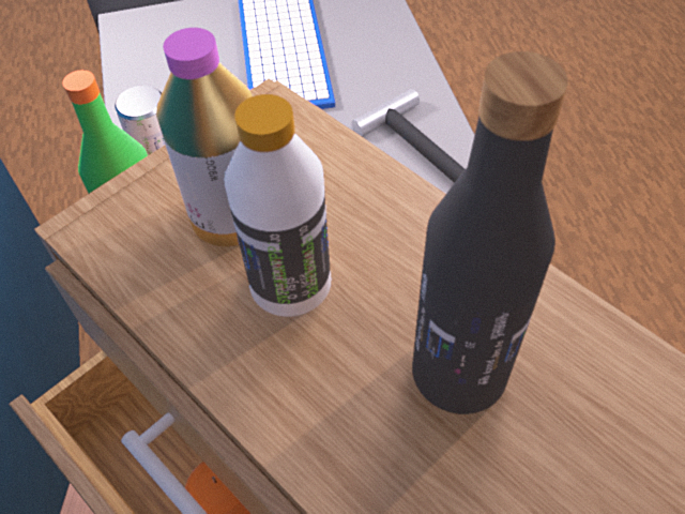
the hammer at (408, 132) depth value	102.7 centimetres
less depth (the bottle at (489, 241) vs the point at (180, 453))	The bottle at (489, 241)
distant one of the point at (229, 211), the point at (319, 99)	The point at (319, 99)
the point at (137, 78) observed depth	115.1 centimetres
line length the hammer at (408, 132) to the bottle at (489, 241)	74.6 centimetres
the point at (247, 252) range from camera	42.7 centimetres
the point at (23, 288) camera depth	143.7 centimetres
